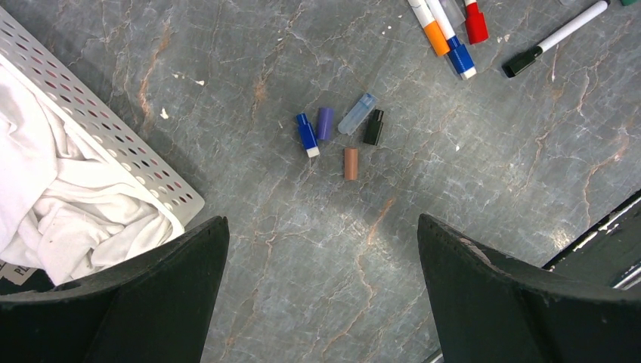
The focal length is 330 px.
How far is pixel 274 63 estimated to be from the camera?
307mm

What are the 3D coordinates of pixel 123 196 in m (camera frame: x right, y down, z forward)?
(-0.169, 0.011, 0.270)

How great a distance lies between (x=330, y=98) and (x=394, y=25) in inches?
3.49

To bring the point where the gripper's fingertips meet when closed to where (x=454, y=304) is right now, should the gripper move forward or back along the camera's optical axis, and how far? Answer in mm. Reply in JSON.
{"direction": "back", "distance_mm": 43}

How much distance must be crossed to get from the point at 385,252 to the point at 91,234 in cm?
26.3

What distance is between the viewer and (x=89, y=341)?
0.202ft

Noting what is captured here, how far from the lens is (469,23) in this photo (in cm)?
29.3

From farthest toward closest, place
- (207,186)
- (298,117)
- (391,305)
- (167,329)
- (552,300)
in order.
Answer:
(391,305)
(207,186)
(298,117)
(167,329)
(552,300)

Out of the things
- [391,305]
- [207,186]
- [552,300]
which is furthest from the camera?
[391,305]

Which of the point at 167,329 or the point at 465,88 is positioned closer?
the point at 167,329

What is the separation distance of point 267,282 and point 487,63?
1.017 ft

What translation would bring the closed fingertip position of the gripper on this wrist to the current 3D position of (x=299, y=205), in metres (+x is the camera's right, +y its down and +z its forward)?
(-0.024, 0.004, 0.182)

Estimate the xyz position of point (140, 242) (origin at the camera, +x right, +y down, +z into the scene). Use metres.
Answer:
(-0.146, 0.047, 0.256)

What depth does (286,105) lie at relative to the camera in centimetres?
31.4

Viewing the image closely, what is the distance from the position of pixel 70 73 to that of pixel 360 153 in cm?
28.0

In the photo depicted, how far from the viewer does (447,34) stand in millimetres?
293

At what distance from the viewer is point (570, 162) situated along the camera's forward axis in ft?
1.063

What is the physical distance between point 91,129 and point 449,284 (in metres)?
0.278

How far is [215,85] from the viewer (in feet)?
1.018

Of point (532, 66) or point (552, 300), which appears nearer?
point (552, 300)

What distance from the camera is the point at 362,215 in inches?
13.13

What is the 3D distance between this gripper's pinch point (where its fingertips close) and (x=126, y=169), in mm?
177

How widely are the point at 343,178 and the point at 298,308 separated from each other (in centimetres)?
15.1

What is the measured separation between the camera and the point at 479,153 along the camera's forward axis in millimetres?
322

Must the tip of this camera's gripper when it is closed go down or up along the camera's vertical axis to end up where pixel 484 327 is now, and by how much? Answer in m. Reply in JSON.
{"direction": "down", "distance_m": 0.020}

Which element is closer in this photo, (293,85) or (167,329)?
(167,329)

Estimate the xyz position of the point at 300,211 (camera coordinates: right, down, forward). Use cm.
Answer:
(-2.5, 2.9, 33.2)
